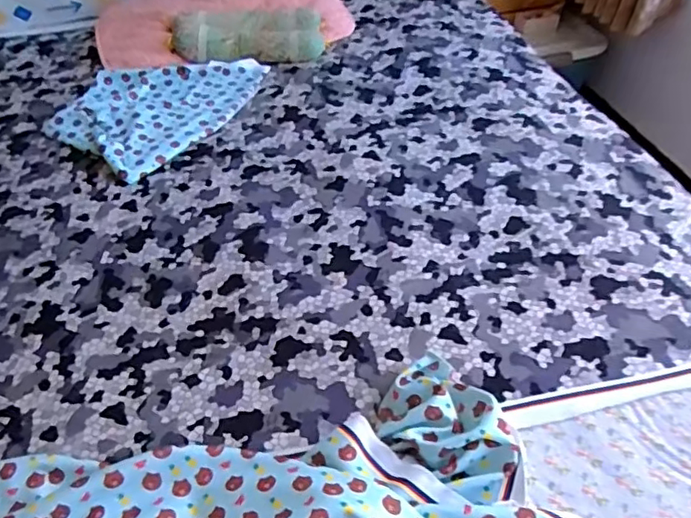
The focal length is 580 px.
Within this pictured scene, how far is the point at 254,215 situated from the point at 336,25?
0.77 m

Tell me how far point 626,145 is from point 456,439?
32.66 inches

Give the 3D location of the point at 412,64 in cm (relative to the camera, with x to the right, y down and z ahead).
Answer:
(16.4, -48.4, 146.8)

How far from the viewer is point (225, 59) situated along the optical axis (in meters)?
1.48

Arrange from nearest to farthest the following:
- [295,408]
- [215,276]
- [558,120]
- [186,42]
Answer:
[295,408] < [215,276] < [558,120] < [186,42]

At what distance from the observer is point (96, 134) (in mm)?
1257

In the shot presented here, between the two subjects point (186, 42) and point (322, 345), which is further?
point (186, 42)

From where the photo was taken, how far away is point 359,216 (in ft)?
3.45

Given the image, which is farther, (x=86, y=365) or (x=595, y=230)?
(x=595, y=230)

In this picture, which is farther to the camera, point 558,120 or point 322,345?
point 558,120

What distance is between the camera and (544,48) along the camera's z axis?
83.16 inches

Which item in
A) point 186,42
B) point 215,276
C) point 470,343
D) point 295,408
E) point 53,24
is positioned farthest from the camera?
point 53,24

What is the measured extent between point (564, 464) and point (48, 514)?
60.7cm

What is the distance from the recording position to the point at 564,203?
107.5cm

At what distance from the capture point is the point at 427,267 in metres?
0.95

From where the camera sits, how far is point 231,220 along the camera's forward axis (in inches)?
41.98

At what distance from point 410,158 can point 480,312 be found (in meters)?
0.42

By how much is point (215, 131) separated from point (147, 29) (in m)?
0.48

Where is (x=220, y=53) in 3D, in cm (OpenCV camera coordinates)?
(-32.6, -53.2, 148.4)

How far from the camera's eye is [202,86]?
142.4cm

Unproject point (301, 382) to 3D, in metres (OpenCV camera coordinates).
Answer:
(-0.063, 0.175, 0.806)

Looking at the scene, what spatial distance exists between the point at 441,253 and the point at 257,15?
1.00 m

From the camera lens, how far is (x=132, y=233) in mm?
1052
